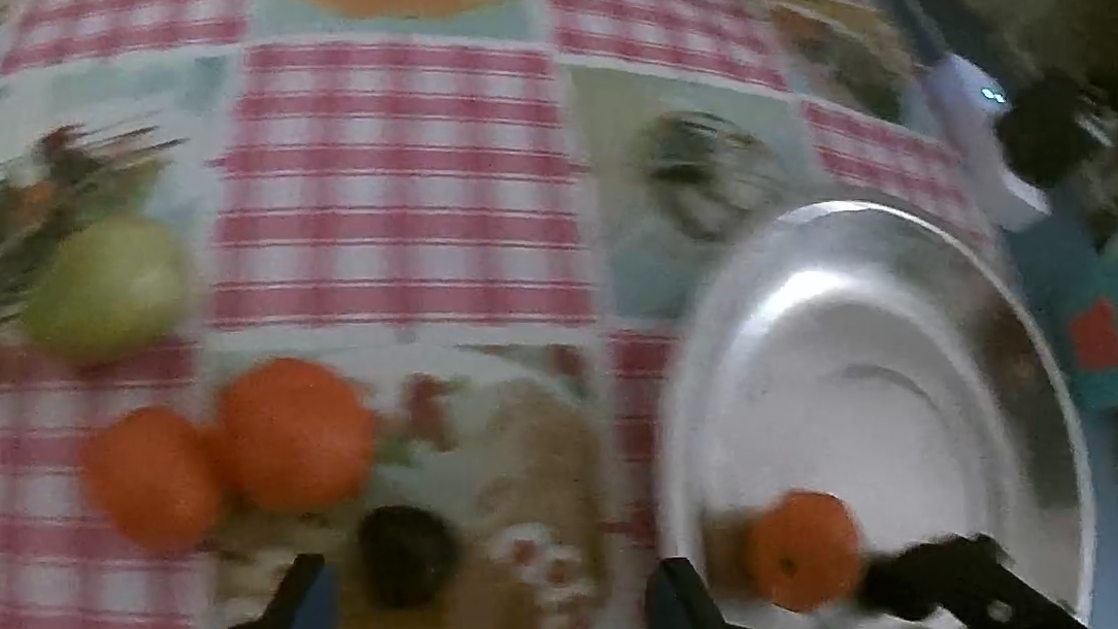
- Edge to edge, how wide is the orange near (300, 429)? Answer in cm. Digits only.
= 3.7
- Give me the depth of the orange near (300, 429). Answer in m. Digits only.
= 0.140
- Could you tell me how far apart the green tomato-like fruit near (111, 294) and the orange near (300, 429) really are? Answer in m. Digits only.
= 0.062
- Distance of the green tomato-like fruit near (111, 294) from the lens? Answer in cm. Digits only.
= 13.9
